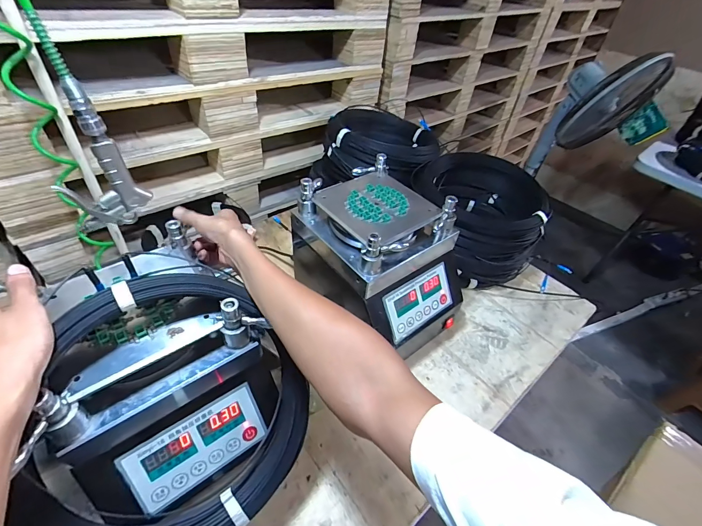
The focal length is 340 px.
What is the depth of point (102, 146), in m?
0.393
